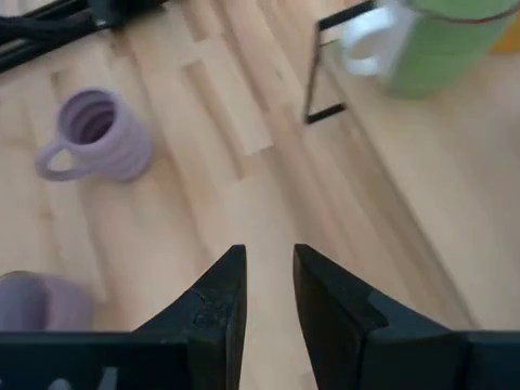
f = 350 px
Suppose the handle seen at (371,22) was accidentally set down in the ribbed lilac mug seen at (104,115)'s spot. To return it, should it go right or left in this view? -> right
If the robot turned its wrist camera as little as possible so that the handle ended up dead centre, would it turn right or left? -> right
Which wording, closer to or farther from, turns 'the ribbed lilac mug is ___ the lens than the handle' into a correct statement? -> farther from
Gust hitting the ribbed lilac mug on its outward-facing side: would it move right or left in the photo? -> right
